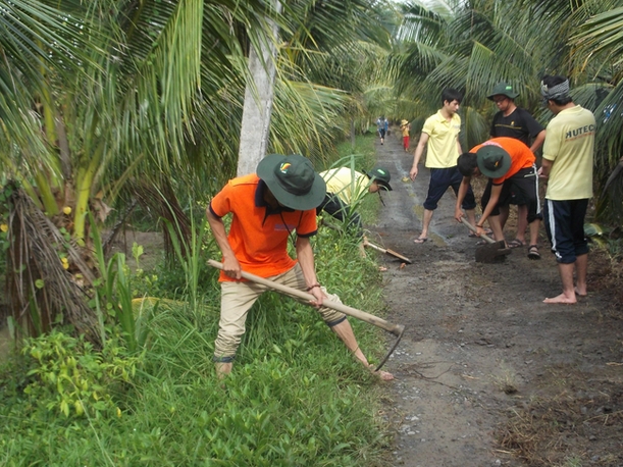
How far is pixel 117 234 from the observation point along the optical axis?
5.39 m

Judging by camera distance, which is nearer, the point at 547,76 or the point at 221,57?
the point at 221,57

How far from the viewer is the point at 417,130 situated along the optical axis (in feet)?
92.1

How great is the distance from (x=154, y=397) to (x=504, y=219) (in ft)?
18.2

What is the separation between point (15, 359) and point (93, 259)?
0.80 meters

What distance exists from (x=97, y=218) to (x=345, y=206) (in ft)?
9.72

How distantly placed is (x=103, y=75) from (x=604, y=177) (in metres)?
5.44

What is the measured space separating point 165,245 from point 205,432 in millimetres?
2793

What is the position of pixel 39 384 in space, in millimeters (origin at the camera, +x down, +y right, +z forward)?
(913, -1641, 4126)

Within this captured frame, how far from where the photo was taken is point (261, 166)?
402cm

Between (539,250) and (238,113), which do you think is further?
(539,250)

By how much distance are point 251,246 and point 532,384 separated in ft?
6.68

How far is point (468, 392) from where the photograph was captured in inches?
173

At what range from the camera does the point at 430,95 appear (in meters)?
16.8

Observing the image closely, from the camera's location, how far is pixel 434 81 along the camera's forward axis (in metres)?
15.6

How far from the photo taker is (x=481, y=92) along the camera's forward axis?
560 inches

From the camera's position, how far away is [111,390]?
3991 millimetres

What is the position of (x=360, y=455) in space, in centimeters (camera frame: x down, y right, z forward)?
(114, 25, 352)

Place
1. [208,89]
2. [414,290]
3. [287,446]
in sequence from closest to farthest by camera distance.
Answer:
[287,446] < [208,89] < [414,290]

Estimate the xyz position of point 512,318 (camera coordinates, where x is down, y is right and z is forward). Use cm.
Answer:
(72, 169, 577)

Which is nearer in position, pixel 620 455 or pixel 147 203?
pixel 620 455

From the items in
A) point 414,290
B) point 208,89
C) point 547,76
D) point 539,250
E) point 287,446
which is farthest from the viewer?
point 539,250

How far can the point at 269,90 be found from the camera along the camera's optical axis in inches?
195
